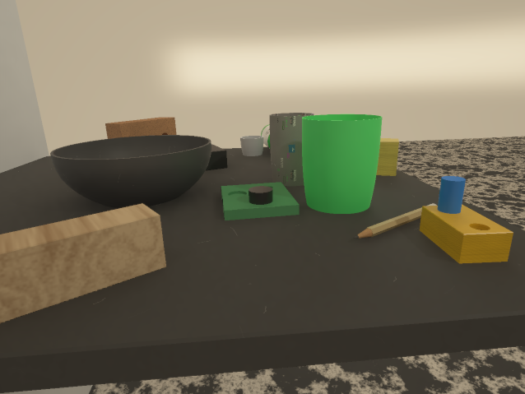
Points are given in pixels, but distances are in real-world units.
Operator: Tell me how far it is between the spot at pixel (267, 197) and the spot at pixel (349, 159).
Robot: ~10.4 cm
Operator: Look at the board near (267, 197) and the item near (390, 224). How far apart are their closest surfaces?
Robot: ~8.9 cm
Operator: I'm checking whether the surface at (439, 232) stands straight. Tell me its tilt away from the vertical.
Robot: ~0°
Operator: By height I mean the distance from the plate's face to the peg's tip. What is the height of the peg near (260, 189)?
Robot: ~1.5 cm
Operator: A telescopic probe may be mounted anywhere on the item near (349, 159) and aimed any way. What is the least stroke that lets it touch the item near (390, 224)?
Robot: ~4.7 cm
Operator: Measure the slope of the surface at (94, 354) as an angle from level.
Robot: ~89°
